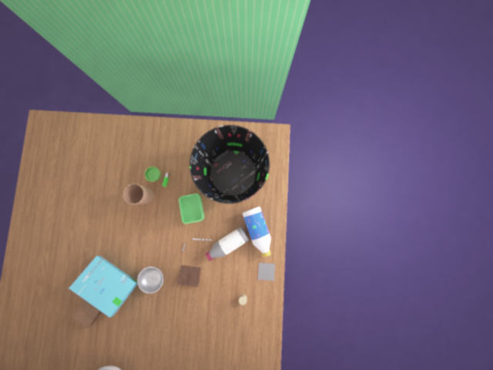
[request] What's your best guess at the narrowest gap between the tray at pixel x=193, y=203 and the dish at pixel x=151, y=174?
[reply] 10.8 cm
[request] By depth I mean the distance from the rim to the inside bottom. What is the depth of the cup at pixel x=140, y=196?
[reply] 9.8 cm
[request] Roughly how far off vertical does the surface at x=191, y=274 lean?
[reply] 74 deg
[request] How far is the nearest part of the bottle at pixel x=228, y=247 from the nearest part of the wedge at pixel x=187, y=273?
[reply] 4.8 cm
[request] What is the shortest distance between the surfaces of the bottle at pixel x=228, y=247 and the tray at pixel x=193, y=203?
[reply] 9.2 cm
